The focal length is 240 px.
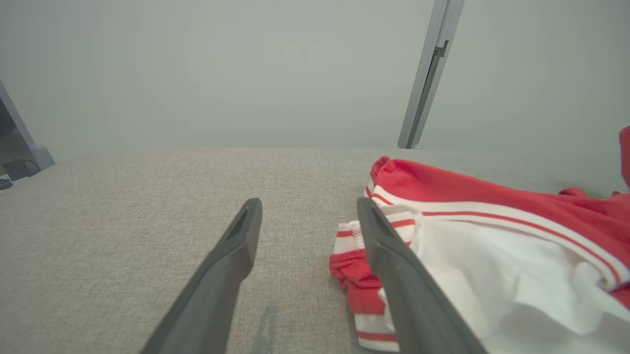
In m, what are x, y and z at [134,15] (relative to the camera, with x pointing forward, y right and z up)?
(0.469, -0.367, 0.355)

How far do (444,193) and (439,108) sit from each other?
55.0cm

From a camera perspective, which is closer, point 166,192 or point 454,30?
point 166,192

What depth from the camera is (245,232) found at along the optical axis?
0.276 feet

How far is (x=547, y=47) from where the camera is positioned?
55.1cm

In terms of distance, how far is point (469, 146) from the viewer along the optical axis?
0.701m

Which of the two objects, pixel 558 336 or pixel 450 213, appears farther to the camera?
pixel 450 213

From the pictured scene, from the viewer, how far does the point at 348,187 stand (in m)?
0.257

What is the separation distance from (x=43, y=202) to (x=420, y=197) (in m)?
0.359

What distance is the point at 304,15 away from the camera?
49.3 cm

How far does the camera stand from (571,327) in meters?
0.080

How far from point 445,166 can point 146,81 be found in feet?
2.103

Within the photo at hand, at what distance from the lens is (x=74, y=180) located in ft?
0.869

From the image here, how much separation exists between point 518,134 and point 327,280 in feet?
2.677

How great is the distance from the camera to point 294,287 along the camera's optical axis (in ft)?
0.514

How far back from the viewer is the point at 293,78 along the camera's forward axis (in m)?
0.562

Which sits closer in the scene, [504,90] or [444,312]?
[444,312]

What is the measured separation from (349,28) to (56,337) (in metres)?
0.618

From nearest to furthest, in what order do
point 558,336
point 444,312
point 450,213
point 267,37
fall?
1. point 444,312
2. point 558,336
3. point 450,213
4. point 267,37

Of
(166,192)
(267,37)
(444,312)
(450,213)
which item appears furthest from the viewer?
(267,37)

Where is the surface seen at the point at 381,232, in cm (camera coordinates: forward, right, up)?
(8.4, 2.3, -1.5)

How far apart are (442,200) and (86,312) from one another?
248 mm

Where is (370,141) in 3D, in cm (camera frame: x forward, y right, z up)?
(66.8, 15.6, 13.2)
